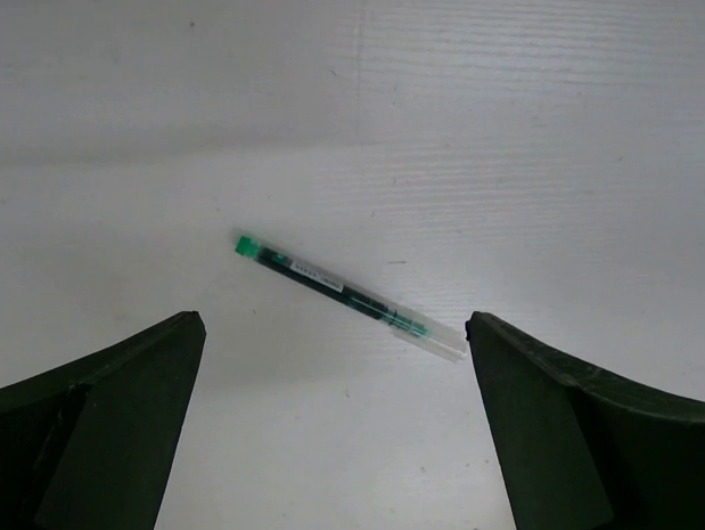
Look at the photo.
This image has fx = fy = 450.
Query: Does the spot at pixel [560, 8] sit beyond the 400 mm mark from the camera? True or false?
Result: False.
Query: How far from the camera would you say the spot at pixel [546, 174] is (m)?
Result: 0.229 m.
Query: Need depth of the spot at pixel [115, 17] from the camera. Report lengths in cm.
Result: 19.0 cm.
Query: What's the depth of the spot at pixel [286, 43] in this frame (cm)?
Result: 19.9 cm.
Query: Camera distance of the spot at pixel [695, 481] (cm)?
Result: 5.5 cm.
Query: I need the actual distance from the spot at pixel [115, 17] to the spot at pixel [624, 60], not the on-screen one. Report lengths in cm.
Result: 23.3 cm.
